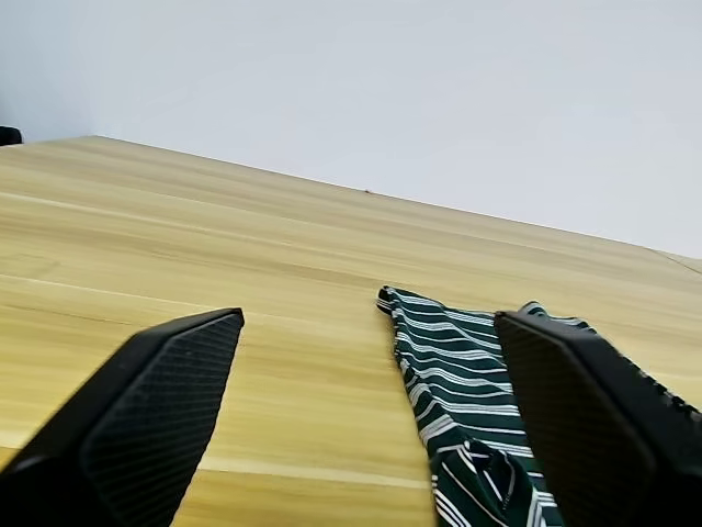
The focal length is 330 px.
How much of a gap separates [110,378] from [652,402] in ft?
0.29

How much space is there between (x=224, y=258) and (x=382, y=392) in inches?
9.78

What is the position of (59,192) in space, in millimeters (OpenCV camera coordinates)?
(-408, -126, 455)

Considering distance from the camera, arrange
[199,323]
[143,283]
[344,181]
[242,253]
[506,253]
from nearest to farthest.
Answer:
[199,323]
[143,283]
[242,253]
[506,253]
[344,181]

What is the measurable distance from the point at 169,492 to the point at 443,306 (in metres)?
0.35

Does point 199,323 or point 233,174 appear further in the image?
point 233,174

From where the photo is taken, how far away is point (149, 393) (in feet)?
0.20

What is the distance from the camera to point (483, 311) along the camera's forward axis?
16.48 inches

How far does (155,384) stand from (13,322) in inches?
11.39

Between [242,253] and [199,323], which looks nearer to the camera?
[199,323]

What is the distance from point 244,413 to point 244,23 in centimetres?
78.7

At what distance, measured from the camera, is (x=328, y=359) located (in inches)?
11.36

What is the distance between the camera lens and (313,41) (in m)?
0.70

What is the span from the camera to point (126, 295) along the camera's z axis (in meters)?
0.30

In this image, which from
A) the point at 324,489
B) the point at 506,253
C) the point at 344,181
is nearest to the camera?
the point at 324,489

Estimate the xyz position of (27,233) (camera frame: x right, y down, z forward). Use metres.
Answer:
(-0.351, -0.054, 0.352)

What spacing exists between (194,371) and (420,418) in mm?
210

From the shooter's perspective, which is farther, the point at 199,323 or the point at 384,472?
the point at 384,472

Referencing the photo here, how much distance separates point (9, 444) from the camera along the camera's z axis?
6.99 inches

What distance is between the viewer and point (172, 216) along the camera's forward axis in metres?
0.47

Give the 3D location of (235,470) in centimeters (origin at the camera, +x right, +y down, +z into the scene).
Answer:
(-7.0, 10.8, 19.3)

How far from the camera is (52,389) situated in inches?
8.34

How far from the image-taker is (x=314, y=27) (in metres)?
0.69
